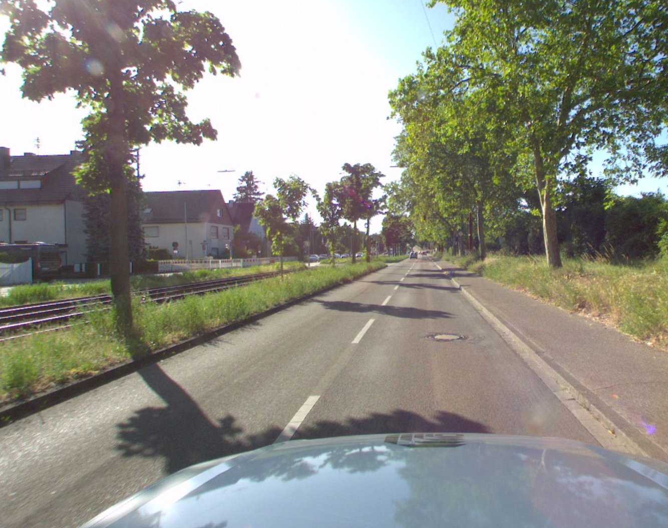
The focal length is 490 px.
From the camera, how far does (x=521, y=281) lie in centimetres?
1635

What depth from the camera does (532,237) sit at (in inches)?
1621

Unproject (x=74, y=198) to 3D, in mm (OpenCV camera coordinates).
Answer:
(-21110, -5537, 45104)

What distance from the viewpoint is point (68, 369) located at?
21.1 feet

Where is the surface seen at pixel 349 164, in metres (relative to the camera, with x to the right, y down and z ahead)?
(1.50, -7.86, 38.67)

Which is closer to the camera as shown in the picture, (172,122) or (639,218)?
(172,122)

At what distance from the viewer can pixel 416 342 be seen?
8019 millimetres

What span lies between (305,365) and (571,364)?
3493 millimetres

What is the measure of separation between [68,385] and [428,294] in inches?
510

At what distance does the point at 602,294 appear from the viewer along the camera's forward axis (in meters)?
8.53

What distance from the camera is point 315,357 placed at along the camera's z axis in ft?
23.9

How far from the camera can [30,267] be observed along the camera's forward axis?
34.2m

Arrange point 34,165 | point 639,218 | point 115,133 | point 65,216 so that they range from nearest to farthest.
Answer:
point 115,133, point 639,218, point 65,216, point 34,165

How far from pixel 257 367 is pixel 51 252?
113 ft

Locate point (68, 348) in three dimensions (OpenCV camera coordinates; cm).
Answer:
(-348, 111, 734)

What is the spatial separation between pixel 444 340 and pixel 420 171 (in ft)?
92.1

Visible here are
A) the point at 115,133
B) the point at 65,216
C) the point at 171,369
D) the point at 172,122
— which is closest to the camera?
the point at 171,369

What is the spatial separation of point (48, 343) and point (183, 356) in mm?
1670

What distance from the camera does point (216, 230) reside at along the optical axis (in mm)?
76132

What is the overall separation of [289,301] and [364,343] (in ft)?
22.4

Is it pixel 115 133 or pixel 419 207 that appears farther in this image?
pixel 419 207

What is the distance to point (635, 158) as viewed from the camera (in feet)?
56.2

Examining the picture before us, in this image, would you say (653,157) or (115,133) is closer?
(115,133)
